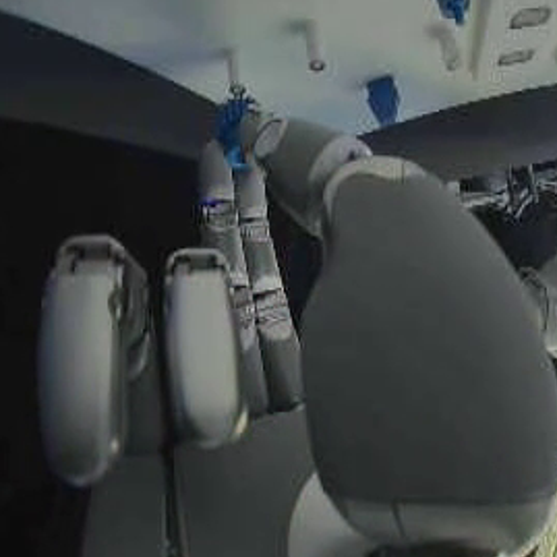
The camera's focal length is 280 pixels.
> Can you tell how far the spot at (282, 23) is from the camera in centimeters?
11.0 cm
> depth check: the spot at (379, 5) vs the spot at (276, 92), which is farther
the spot at (276, 92)
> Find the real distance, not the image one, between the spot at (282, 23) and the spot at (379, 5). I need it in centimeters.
4.7 cm
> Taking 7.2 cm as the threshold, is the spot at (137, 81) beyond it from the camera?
yes
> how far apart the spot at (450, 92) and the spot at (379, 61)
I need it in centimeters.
8.2 cm
